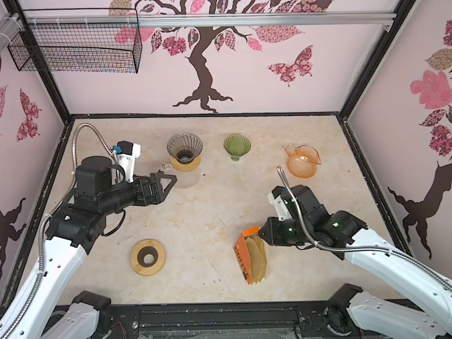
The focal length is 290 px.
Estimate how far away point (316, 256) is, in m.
0.87
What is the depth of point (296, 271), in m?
0.84
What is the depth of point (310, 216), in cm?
61.8
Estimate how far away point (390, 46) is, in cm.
99.9
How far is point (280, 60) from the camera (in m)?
1.09
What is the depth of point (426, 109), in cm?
85.4
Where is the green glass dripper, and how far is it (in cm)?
(237, 145), 107.5 cm
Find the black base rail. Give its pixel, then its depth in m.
(171, 324), 0.762 m
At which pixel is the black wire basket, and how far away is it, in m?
(110, 41), 0.962 m
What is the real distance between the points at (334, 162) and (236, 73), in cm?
49.7
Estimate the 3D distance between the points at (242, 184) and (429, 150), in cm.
55.4
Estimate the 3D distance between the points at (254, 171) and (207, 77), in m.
0.41
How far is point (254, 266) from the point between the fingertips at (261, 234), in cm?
9.1
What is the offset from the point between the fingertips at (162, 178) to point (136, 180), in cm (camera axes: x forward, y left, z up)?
-9.9, 4.5, 0.9
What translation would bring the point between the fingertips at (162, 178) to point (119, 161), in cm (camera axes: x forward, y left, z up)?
-8.6, 8.4, 4.9
